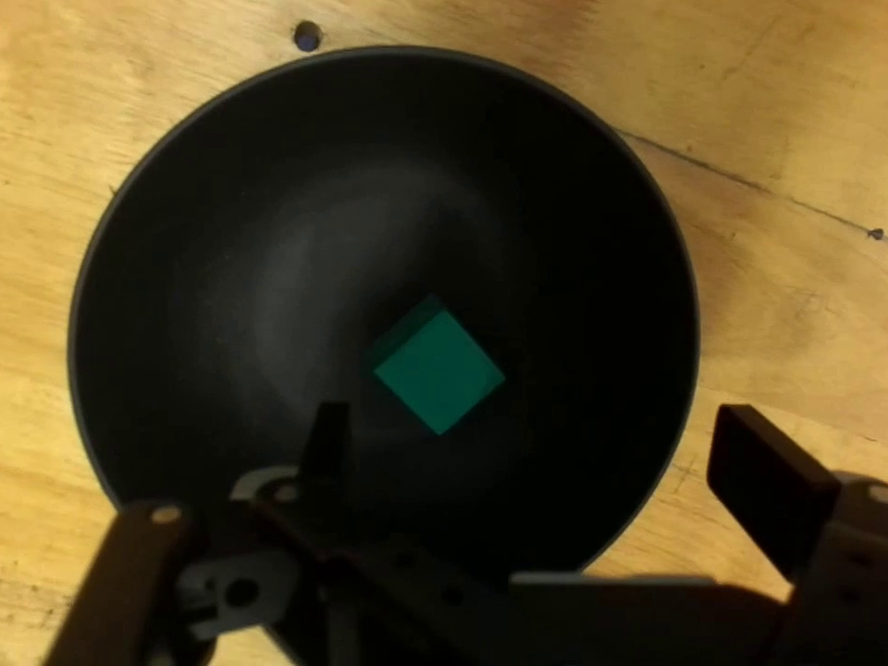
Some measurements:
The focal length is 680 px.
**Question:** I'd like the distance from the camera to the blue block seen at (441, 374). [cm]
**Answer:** 22.2 centimetres, roughly.

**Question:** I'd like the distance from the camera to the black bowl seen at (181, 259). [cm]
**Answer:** 20.5 centimetres, roughly.

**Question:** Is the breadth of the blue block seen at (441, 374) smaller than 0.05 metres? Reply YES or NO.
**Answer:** YES

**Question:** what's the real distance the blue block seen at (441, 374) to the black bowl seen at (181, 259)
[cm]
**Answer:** Close to 8.9 centimetres.

